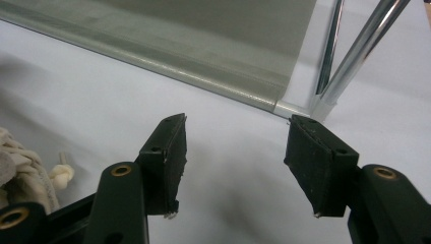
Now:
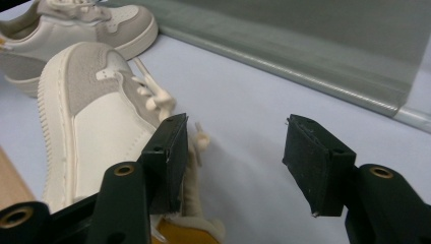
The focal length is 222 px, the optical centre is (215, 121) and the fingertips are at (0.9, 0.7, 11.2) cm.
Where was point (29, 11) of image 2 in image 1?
out of view
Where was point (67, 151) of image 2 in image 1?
out of view
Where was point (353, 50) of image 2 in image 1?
[241, 44]
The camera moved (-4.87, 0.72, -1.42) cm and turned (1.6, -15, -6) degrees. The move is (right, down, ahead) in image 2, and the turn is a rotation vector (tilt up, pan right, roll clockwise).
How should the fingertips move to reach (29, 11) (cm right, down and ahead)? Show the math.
Same point in image 1: out of view, so can't triangulate
Estimated depth ~ 21.7 cm
Right of the camera ~ -18.3 cm
Down from the camera ~ -10.9 cm
From the fingertips = (right, down, depth) - fingertips = (-18.3, -10.9, 21.7) - (0.9, 0.7, 11.2) = (-19.2, -11.6, 10.5) cm
Between the fingers? no
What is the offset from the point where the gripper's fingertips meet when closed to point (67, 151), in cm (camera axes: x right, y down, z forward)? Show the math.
Same point in image 1: out of view, so can't triangulate
Estimated depth ~ 9.4 cm
Right of the camera = (x - centre x) * depth / focal length = (67 - 215) * 9.4 / 222 = -6.3 cm
Down from the camera = (y - centre y) * depth / focal length = (151 - 121) * 9.4 / 222 = 1.3 cm
From the fingertips = (right, down, depth) - fingertips = (-6.3, 1.3, 9.4) - (0.9, 0.7, 11.2) = (-7.2, 0.6, -1.8) cm
Between the fingers? no
